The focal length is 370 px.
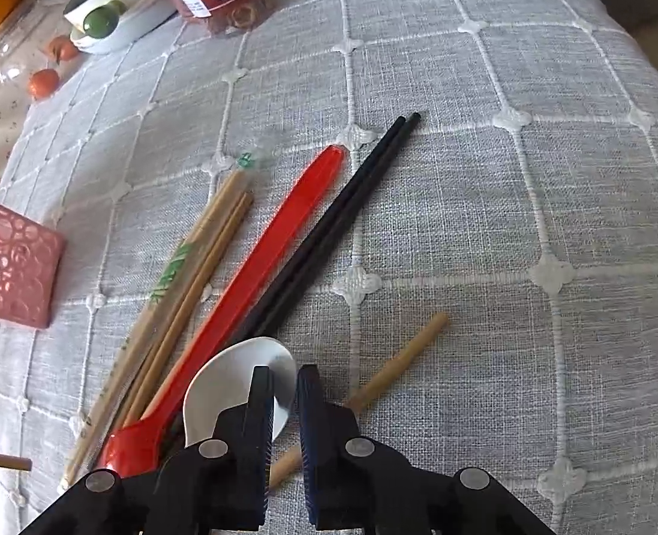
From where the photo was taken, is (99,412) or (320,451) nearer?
(320,451)

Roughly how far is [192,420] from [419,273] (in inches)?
3.79

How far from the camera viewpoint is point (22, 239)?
17.1 cm

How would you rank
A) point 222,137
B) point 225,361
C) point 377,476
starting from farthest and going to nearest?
point 222,137 > point 225,361 > point 377,476

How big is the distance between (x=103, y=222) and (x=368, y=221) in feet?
0.526

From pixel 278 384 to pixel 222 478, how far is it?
0.171 ft

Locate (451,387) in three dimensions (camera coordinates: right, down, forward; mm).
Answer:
(41, 38, 112)

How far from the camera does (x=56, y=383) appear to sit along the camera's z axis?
164 mm

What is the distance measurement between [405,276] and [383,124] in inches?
2.83

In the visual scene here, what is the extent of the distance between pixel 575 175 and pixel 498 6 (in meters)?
0.123

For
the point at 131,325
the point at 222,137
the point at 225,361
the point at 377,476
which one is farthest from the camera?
the point at 222,137

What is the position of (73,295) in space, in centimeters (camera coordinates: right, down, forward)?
(-15.2, 1.6, 18.2)

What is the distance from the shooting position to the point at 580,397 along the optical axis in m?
0.095

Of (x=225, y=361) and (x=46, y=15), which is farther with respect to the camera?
(x=46, y=15)

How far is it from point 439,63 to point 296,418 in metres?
0.172

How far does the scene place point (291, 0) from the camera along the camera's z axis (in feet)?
0.717

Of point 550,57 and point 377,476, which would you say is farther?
point 550,57

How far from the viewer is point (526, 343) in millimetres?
108

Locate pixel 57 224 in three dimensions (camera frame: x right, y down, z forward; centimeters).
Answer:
(-19.3, -3.4, 21.3)

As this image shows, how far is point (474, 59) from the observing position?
0.153 meters

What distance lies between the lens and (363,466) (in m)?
0.069

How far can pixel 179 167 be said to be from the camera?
7.38 inches

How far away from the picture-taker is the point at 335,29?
191 mm
